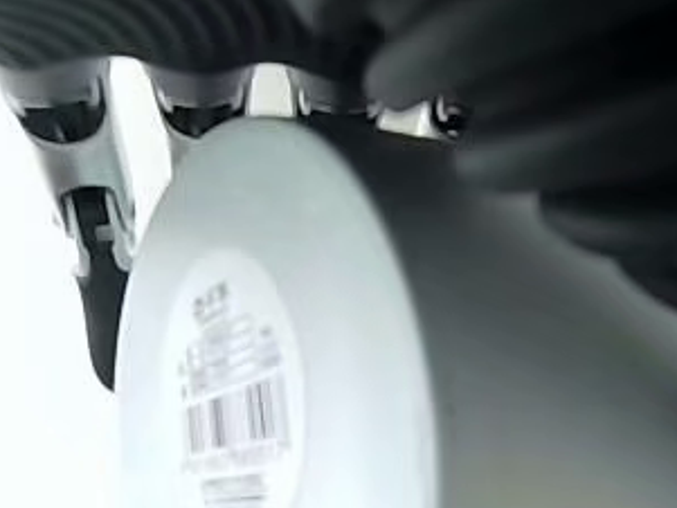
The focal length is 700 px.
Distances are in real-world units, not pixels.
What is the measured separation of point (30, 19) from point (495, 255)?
0.065 m

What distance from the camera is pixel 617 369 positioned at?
7.5cm

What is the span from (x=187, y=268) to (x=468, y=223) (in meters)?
0.043

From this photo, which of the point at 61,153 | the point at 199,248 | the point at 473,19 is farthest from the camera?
the point at 61,153

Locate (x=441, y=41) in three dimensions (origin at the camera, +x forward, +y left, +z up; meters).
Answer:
(0.062, -0.008, 0.017)

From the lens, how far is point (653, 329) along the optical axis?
7.7 centimetres

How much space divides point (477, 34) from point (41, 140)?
0.098m

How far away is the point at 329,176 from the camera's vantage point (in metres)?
0.079

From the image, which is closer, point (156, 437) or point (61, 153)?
point (156, 437)

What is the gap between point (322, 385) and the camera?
0.076m

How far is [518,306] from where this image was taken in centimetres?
7.3

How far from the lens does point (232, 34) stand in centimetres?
9.6

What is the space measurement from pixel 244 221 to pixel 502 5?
0.142 feet

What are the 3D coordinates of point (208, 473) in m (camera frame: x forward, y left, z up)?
(0.093, 0.018, -0.030)

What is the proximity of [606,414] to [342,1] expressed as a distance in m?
0.048

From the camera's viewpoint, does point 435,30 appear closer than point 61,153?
Yes

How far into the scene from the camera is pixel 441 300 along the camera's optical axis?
0.070m

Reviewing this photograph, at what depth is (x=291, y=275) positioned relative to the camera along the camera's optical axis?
0.082 meters

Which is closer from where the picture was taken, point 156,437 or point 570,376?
point 570,376

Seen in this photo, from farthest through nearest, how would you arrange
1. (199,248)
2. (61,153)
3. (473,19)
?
(61,153) → (199,248) → (473,19)

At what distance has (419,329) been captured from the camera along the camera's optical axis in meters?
0.068

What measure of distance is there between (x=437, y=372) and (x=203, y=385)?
40 millimetres

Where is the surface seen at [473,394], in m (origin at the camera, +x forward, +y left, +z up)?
(0.068, -0.013, -0.014)
